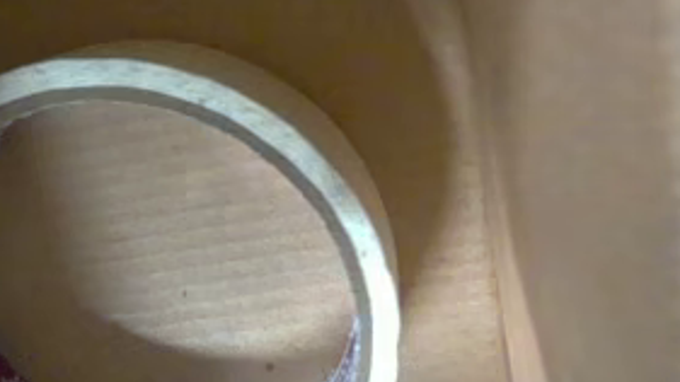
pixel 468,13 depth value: 0.131 m
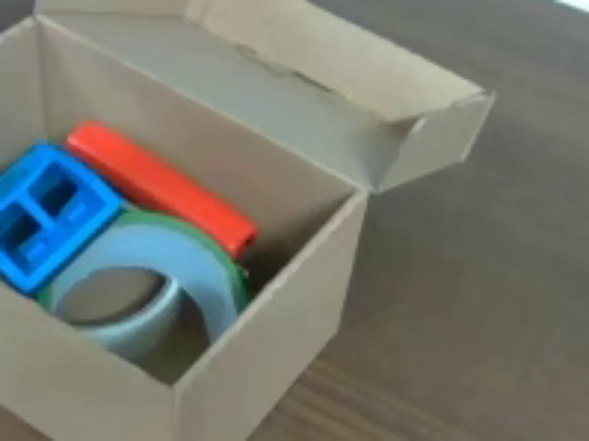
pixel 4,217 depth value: 0.404 m
